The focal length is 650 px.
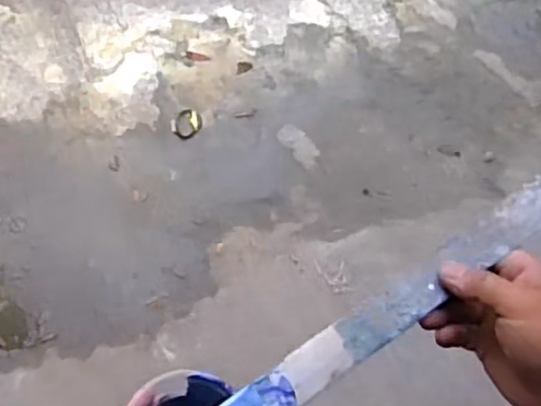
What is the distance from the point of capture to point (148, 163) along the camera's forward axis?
1810mm

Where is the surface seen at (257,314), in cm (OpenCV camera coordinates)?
(-3.7, 27.6, 164.9)

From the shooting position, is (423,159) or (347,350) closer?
(347,350)

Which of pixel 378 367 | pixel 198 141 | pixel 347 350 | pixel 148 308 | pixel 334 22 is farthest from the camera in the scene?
pixel 334 22

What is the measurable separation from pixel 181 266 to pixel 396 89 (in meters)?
0.890

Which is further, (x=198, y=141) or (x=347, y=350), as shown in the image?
(x=198, y=141)

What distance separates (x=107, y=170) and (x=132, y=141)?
4.41 inches

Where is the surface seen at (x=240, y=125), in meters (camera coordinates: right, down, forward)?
(-0.090, -0.230, 1.919)

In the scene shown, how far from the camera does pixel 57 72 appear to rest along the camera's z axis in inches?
77.30

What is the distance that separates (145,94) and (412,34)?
0.899m

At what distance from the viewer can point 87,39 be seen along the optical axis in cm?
200.3

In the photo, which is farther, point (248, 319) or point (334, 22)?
point (334, 22)

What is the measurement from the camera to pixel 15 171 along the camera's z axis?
1.781 metres

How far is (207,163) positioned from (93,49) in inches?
22.19

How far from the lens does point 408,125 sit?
2.017m

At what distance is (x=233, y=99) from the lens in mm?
1955

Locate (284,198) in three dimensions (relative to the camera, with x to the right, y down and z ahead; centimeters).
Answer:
(3.4, -1.4, 180.6)

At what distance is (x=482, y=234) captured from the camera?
1.617 ft

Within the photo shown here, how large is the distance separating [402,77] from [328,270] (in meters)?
0.748

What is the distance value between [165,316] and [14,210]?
1.717ft

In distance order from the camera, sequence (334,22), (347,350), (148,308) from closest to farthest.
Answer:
(347,350), (148,308), (334,22)

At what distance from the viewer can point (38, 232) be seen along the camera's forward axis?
1.709 m

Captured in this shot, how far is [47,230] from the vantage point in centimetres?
171.4
